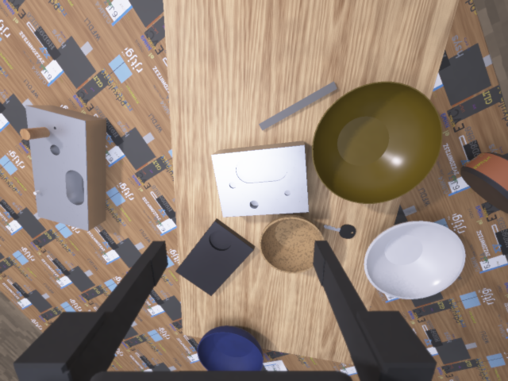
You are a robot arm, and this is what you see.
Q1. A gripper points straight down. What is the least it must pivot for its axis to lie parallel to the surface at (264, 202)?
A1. Approximately 90°.

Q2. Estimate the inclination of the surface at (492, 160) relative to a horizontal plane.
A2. Approximately 75°.

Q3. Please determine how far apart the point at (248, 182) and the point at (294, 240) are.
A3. Approximately 14.0 centimetres.

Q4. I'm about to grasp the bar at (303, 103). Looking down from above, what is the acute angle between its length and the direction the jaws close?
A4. Approximately 29°.

